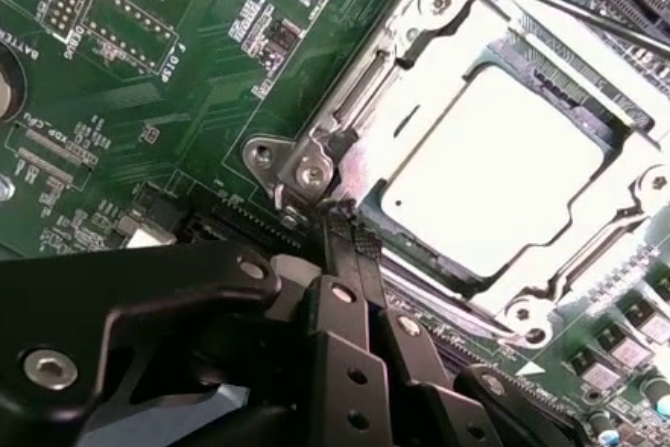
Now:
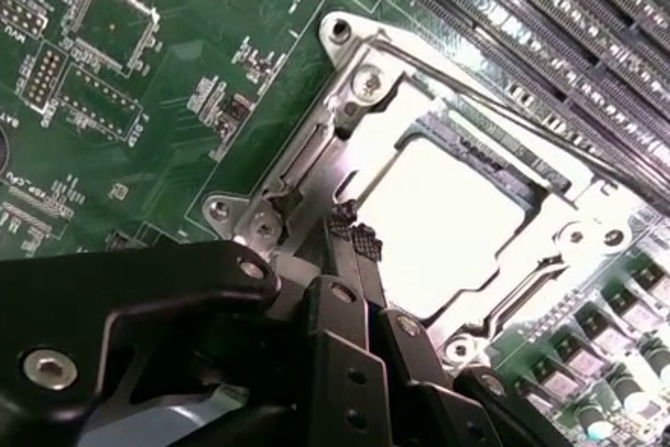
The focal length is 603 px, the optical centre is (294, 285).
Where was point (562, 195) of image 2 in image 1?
[646, 134]
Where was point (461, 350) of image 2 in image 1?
[523, 314]
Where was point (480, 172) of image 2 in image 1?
[557, 107]
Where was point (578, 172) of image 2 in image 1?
[662, 109]
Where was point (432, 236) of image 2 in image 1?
[499, 182]
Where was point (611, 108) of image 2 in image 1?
out of view
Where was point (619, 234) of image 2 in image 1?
out of view
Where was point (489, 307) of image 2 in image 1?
[557, 265]
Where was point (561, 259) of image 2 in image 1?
[640, 209]
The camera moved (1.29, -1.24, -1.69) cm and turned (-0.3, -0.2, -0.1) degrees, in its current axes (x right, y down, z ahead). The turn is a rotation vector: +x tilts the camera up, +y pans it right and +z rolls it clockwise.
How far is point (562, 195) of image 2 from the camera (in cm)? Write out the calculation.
Match in image 1: (646, 134)
Lens distortion: small
With the camera's turn undone = (646, 134) rotated by (0.3, 0.2, 0.1) degrees = (650, 131)
Disparity in x = 650 − 562 = 88 px
Pixels from centre = 650 − 294 = 356 px
Depth = (focal length × move right − pixels from centre × move ahead) / disparity = (603 × 1.29 − 356 × (-1.69)) / 88 = (777.87 − (-601.64)) / 88 = 1379.51 / 88 = 15.7 cm
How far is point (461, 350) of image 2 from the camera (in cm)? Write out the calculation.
Match in image 1: (523, 314)
Lens distortion: small
With the camera's turn undone = (523, 314) rotated by (0.3, 0.2, 0.1) degrees = (525, 311)
Disparity in x = 525 − 461 = 64 px
Pixels from centre = 525 − 294 = 231 px
Depth = (focal length × move right − pixels from centre × move ahead) / disparity = (603 × 1.29 − 231 × (-1.69)) / 64 = (777.87 − (-390.39)) / 64 = 1168.26 / 64 = 18.3 cm
